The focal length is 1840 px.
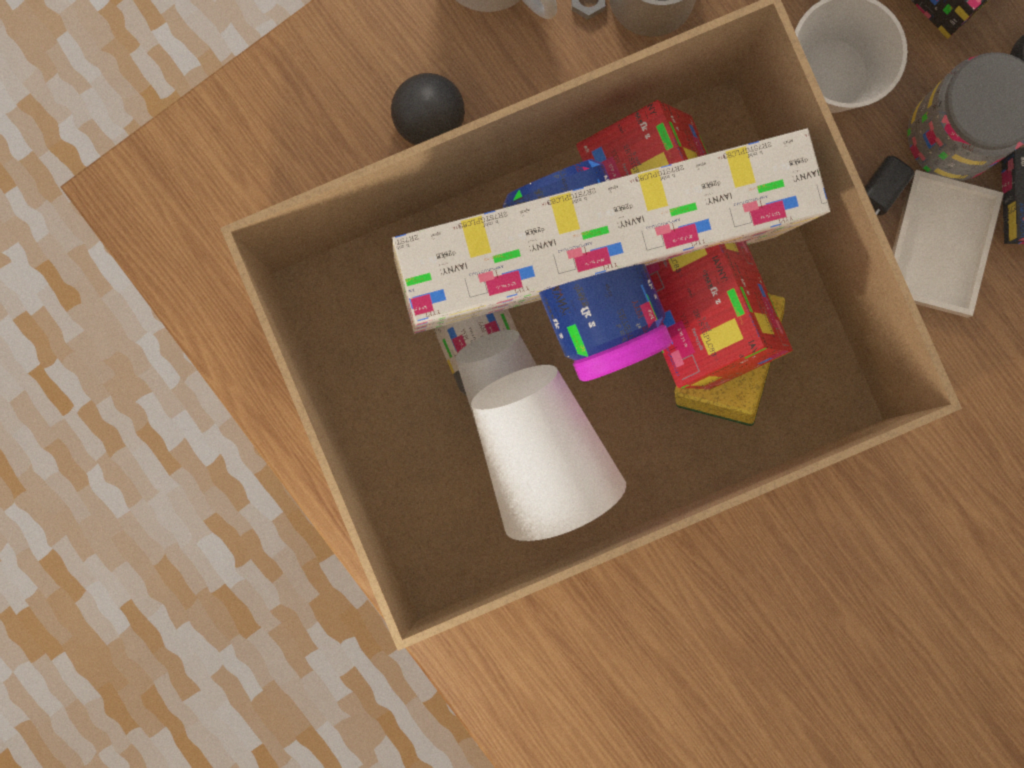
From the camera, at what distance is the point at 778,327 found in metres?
1.279

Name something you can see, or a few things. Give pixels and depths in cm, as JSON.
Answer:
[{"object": "tray", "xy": [945, 241], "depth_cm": 142.5}, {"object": "charger", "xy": [887, 183], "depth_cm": 140.2}]

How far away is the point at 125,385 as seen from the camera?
6.629 ft

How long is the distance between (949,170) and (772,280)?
0.514 ft

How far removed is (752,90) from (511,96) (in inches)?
7.43

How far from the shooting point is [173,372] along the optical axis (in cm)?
202.2

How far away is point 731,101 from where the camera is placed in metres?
1.432

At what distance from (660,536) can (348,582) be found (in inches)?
34.13

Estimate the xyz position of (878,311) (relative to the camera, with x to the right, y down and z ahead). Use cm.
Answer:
(25.7, -5.1, 128.8)

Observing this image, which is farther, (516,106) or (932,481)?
(932,481)

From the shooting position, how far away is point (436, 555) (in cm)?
140.8

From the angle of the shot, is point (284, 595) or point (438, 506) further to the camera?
point (284, 595)

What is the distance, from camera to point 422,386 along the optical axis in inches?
55.78

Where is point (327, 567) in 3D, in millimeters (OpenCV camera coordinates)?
(-202, 201, 2008)

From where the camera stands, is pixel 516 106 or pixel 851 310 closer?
pixel 516 106

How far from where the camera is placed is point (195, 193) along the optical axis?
4.689ft

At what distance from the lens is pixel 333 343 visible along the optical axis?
1419 mm

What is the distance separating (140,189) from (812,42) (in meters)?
0.535
